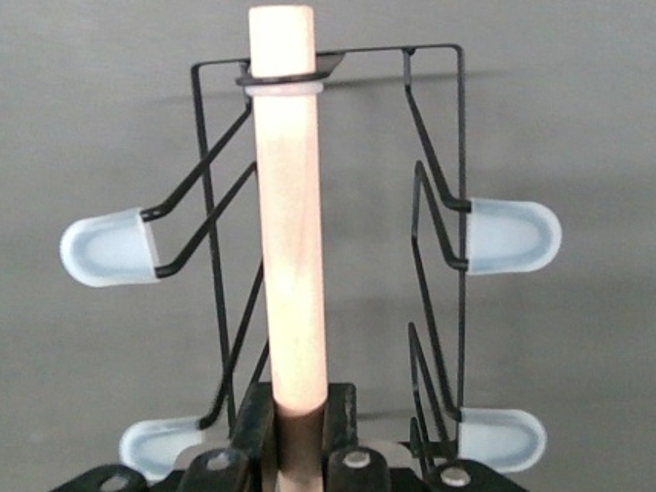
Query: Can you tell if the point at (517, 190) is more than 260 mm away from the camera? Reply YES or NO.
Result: YES
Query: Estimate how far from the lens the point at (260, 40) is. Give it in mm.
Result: 116 mm
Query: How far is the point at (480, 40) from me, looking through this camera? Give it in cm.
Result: 35.5 cm
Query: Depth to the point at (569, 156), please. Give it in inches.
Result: 14.7 in
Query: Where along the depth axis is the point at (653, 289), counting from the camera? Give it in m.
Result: 0.395 m
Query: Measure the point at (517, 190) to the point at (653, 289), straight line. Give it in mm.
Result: 118 mm
